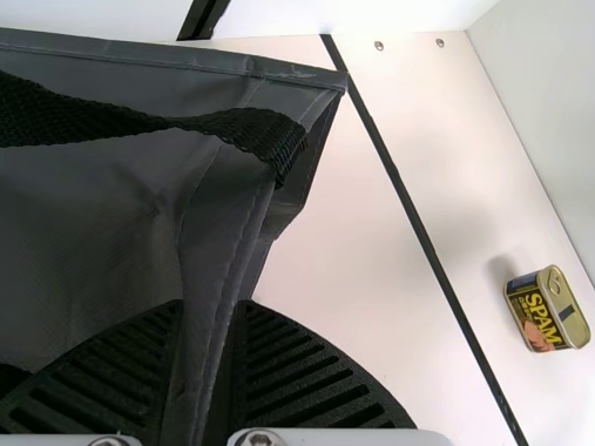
1. What is the distance between the camera and the tin at [547, 310]?
0.533 meters
2. how wide the tin at [547, 310] is?
0.073 meters
